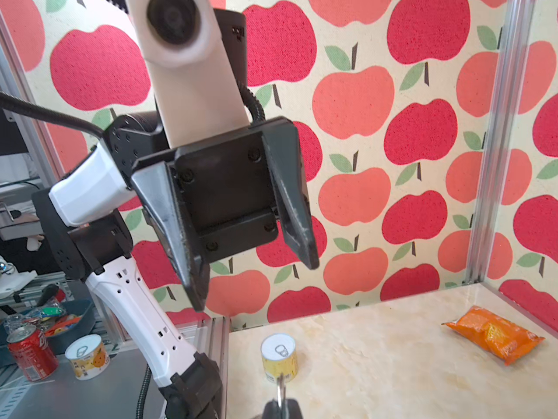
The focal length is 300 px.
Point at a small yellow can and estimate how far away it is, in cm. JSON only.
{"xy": [280, 345], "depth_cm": 61.8}
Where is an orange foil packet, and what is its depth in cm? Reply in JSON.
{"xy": [499, 335], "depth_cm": 58.7}
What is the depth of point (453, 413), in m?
0.509
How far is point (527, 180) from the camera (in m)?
0.679
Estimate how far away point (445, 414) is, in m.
0.508
